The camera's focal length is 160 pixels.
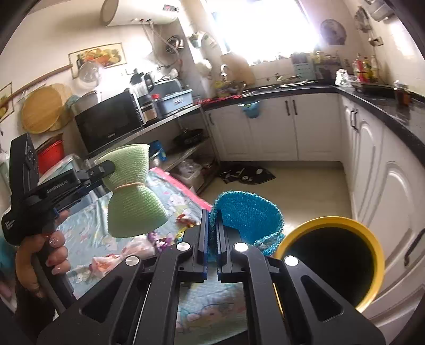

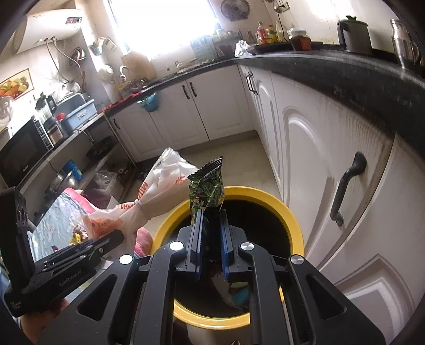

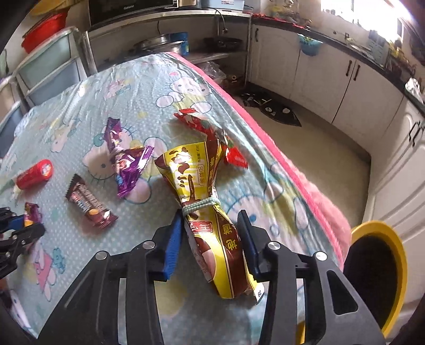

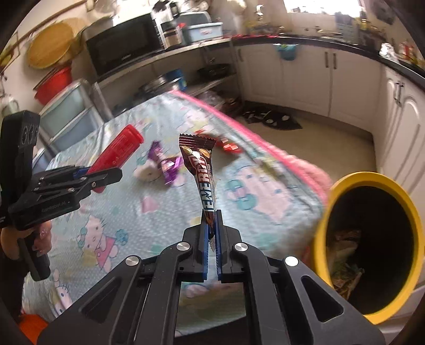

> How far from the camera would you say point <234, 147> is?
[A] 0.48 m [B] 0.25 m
B
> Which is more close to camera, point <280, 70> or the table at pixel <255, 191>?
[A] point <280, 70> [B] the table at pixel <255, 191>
B
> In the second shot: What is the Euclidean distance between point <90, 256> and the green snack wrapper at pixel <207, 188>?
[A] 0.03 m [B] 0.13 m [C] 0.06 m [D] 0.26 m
B
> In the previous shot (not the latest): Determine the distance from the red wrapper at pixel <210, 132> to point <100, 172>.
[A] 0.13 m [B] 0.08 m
A
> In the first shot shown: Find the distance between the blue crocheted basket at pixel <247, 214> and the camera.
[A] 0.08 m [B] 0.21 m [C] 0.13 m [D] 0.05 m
C
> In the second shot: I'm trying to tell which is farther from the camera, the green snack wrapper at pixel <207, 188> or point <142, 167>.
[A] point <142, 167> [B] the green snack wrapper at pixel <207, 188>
A
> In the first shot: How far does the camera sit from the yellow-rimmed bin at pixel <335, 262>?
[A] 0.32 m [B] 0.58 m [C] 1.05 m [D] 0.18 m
A
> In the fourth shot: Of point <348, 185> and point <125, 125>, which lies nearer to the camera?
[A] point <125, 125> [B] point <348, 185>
B
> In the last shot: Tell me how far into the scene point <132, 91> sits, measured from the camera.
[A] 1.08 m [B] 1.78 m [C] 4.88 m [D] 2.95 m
A
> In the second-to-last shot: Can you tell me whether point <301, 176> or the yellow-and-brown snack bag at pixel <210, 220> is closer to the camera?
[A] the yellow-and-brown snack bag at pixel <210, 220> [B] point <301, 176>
A
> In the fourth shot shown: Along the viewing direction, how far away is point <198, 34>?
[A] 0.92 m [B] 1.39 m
A
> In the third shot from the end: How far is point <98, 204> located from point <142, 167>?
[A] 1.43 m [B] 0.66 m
B
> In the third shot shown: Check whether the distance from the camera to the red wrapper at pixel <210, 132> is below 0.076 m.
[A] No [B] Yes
A
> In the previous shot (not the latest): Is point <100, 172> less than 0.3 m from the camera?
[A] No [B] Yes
B
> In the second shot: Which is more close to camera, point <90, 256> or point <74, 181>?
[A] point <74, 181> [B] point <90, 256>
B
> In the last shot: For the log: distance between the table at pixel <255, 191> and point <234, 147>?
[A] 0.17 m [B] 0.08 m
B
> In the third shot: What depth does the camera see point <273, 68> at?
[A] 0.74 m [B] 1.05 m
B
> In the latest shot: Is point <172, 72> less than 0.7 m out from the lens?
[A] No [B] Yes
A
